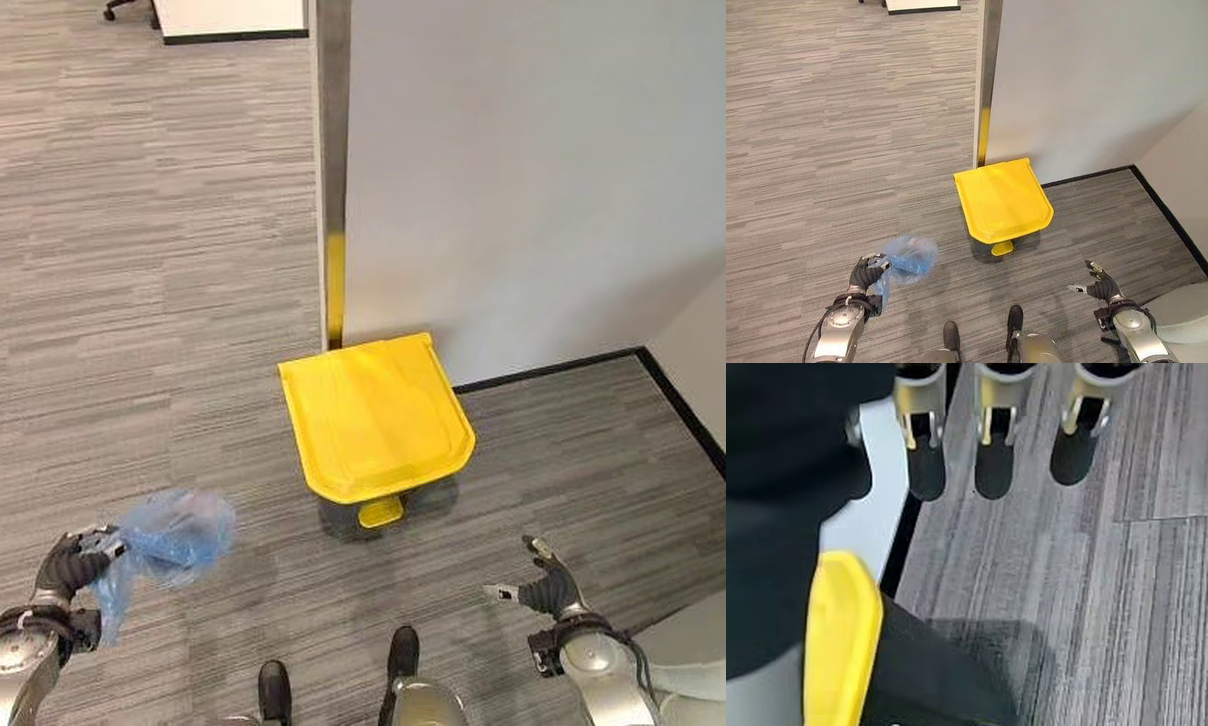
Operator: Of the spot at pixel (857, 630) and the spot at pixel (1117, 483), which one is farther from the camera? Use a full sentence.
Robot: Of the two, the spot at pixel (1117, 483) and the spot at pixel (857, 630), the farther is the spot at pixel (1117, 483).
Operator: How far from the camera would you say the spot at pixel (962, 582) is? Use a full sentence.
Robot: From the viewpoint of this photo, the spot at pixel (962, 582) is 853mm away.
Operator: When you look at this picture and think about how far things are from the camera, which would you say is nearer, the spot at pixel (1033, 672) or the spot at pixel (852, 441)? Use a full sentence.
Robot: Depth-wise, of the spot at pixel (1033, 672) and the spot at pixel (852, 441), the nearer is the spot at pixel (852, 441).
